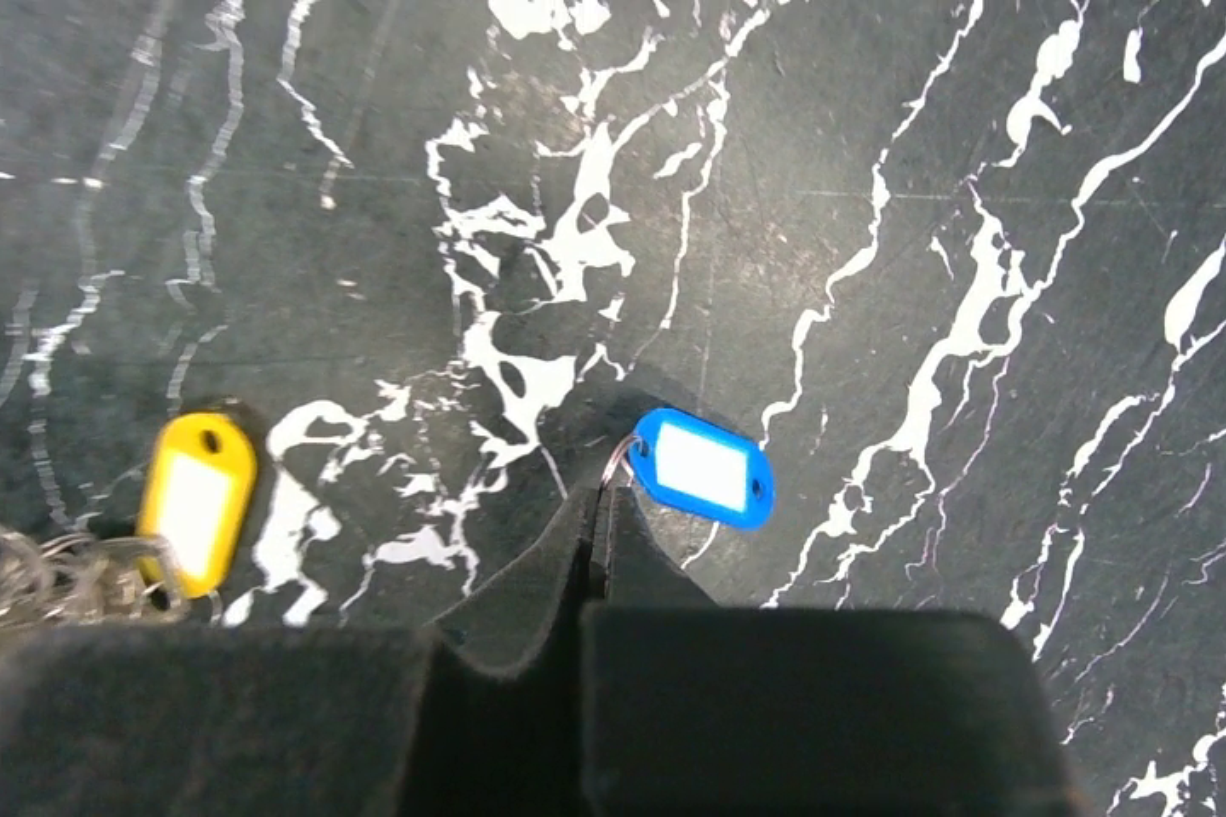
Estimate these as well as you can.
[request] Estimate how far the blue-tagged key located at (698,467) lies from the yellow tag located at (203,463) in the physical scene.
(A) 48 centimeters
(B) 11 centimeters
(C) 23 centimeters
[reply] (B) 11 centimeters
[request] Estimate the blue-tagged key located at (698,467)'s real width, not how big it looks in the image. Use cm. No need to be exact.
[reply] 2 centimeters
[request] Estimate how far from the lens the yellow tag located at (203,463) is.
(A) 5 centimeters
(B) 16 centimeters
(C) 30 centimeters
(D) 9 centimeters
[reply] (B) 16 centimeters
